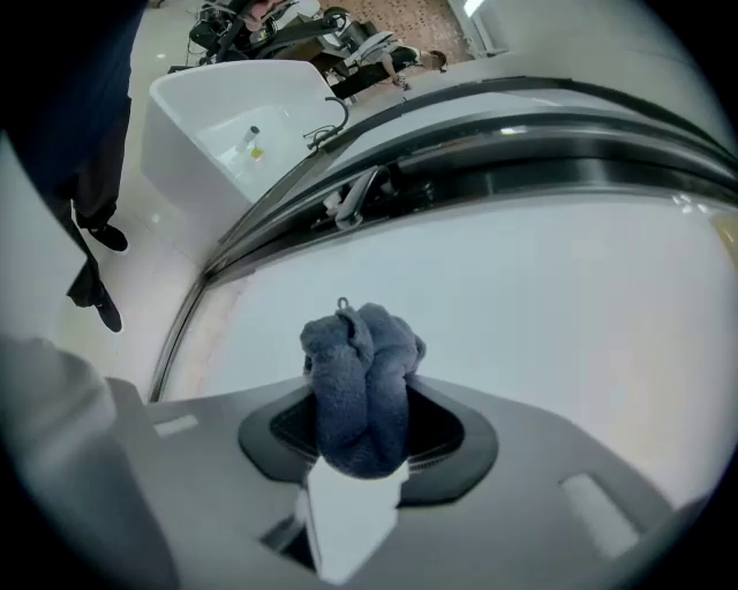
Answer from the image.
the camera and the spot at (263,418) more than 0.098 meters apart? No.
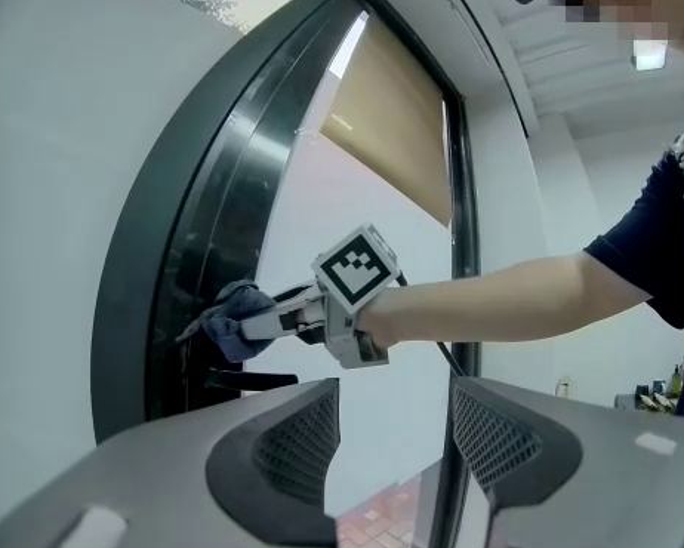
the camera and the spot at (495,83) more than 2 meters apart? No.
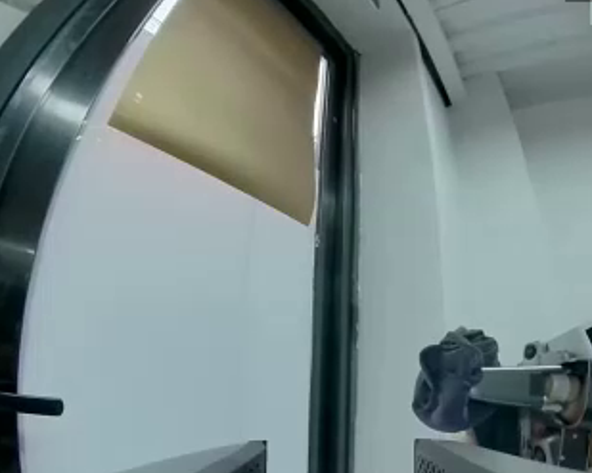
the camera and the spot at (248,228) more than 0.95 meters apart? No.
